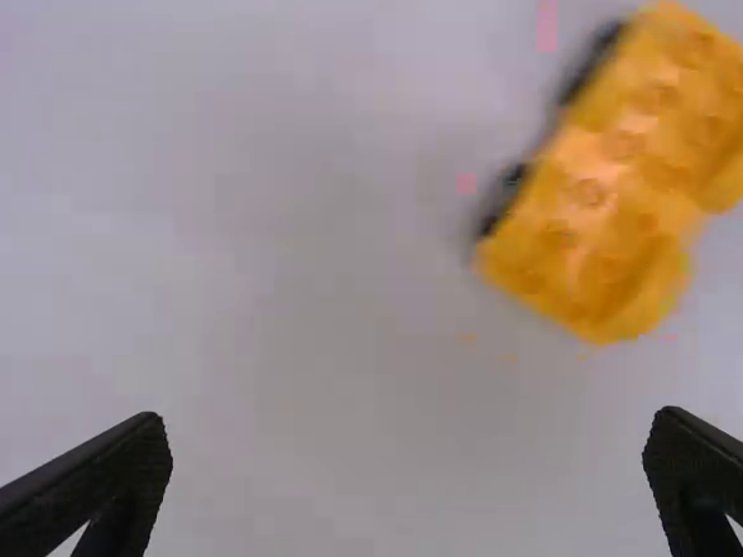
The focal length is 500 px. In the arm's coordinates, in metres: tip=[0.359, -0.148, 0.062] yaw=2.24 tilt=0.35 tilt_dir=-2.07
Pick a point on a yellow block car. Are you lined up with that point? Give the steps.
Yellow block car: pixel (623, 177)
Going straight down, the gripper lands at: (441, 318)
Offset right in the image: about 0.055 m
Offset up in the image: about 0.051 m
Image right, in the arm's axes = (cos(yaw), sin(yaw)) = (cos(2.24), sin(2.24)) = (-0.620, 0.784)
Image up, in the arm's axes = (-sin(yaw), cos(yaw)) = (-0.784, -0.620)
Move = offset right * image right + offset up * image up = 0.055 * (-0.620, 0.784) + 0.051 * (-0.784, -0.620) = (-0.074, 0.012) m
Target = tip + move = (0.359, -0.148) + (-0.074, 0.012) = (0.285, -0.136) m
Length of the move = sqrt((-0.074)^2 + 0.012^2) = 0.075 m
Lined up (within 0.02 m)? 0.075 >= 0.02, so no
